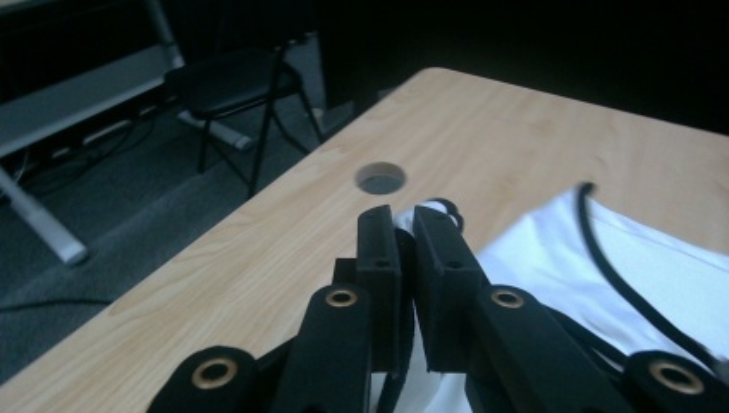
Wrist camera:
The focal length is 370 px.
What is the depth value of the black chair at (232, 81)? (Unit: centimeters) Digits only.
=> 113.2
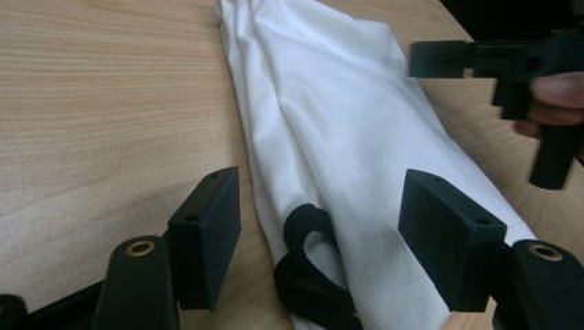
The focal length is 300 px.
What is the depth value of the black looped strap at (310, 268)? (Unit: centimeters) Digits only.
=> 9.3
